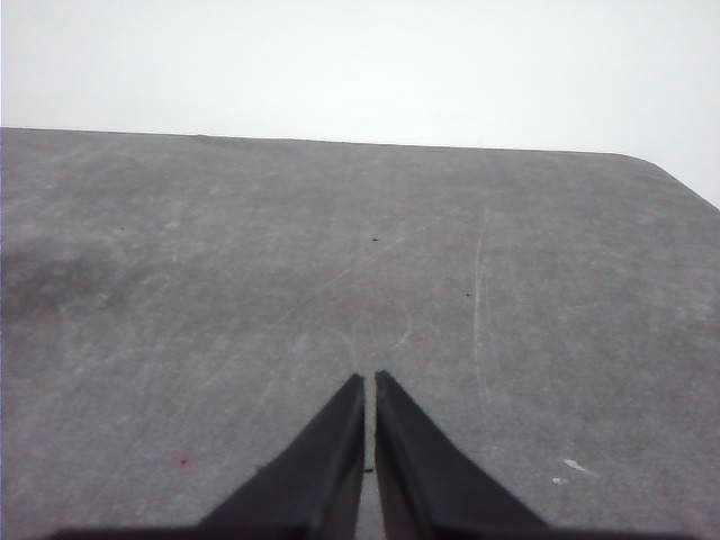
Q1. Could you tell me how far apart the surface at (294, 416) and the surface at (12, 44) really are?
Options: 18 in | 26 in | 12 in
A1. 26 in

Q2. What distance separates the surface at (483, 209) from the surface at (316, 465)?
Options: 29 in | 74 in | 46 in | 18 in
A2. 18 in

Q3. How far apart are the surface at (122, 395) and the surface at (629, 147) in real space, point to point?
Options: 17 in | 11 in | 27 in
A3. 27 in

Q4. Determine whether the surface at (122, 395) or the surface at (12, 44) is closer to the camera.
Options: the surface at (122, 395) | the surface at (12, 44)
A4. the surface at (122, 395)

